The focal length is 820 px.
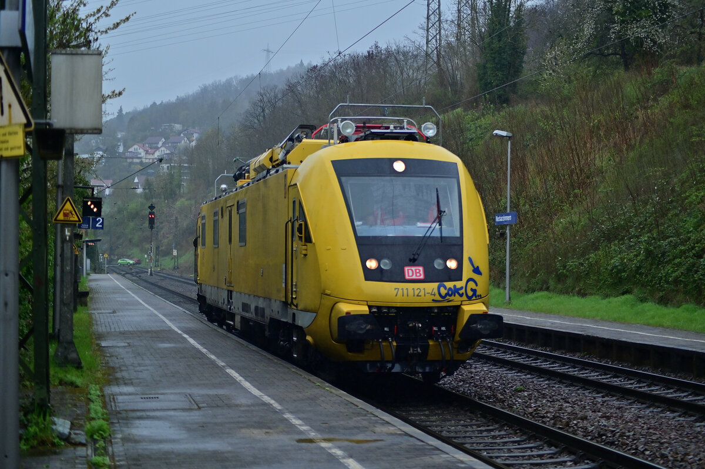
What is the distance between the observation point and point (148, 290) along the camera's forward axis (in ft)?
161

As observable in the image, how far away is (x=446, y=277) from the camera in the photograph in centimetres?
1073

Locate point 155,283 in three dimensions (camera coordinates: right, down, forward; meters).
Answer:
(-13.93, 3.48, 58.31)

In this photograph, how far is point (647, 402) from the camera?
11031 mm

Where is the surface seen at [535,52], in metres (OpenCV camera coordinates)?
(11.97, -11.89, 53.81)

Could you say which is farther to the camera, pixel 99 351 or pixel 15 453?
pixel 99 351

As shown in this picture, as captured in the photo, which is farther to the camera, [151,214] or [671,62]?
[151,214]

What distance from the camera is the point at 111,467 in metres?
6.71

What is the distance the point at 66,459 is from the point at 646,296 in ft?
65.3

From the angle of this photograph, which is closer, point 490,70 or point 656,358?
point 656,358

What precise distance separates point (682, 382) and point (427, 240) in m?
4.68

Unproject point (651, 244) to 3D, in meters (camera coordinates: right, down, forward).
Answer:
(8.96, 0.31, 24.64)

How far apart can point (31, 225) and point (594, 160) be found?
92.8ft

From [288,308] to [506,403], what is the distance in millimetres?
3459

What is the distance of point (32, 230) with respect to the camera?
8.02m

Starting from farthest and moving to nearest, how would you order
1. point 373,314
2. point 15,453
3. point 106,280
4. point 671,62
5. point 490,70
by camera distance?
point 106,280, point 490,70, point 671,62, point 373,314, point 15,453

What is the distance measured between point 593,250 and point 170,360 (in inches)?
726

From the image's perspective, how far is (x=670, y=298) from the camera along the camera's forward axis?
74.5 ft

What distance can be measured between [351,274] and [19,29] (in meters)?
5.47

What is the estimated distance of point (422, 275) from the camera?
10.6 metres

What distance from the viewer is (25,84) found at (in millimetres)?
13242

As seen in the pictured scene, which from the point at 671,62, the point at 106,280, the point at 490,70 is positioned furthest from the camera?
the point at 106,280

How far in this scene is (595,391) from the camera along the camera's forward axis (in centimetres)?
1210
